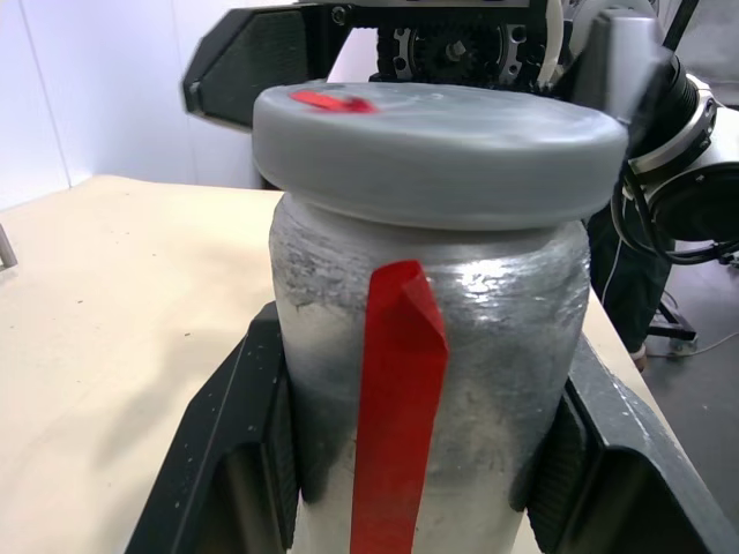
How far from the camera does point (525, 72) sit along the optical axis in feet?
0.415

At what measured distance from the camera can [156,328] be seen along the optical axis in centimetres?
39.1

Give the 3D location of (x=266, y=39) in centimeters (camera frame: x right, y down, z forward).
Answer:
(-2.4, -5.6, 10.5)

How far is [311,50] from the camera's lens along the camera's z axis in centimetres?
12.3

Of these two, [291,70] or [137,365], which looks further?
[137,365]

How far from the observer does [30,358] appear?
35.2 centimetres

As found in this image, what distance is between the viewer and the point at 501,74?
0.424 ft

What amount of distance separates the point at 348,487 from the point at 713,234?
29.8 cm

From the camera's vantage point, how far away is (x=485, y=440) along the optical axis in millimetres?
60

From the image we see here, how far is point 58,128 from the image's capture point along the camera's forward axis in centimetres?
68.9

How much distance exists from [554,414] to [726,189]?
262 mm

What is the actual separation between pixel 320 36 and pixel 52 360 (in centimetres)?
35.0

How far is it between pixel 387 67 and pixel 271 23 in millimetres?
46

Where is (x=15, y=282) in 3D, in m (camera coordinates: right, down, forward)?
(-0.357, 0.003, 0.453)

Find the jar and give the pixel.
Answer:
[420,346]

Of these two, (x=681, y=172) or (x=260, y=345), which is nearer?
(x=260, y=345)

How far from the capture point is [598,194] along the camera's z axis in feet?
0.184

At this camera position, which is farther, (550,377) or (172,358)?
(172,358)
